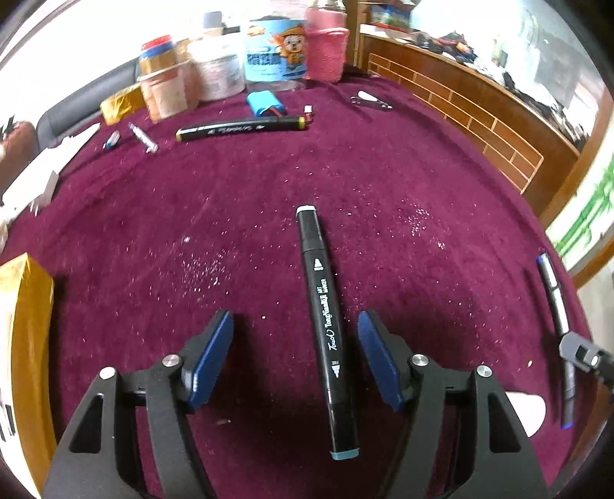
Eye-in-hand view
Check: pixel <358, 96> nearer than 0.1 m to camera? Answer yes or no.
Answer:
No.
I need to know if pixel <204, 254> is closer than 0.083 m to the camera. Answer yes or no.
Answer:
No.
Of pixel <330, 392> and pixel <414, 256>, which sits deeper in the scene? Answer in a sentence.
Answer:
Pixel <414, 256> is the more distant one.
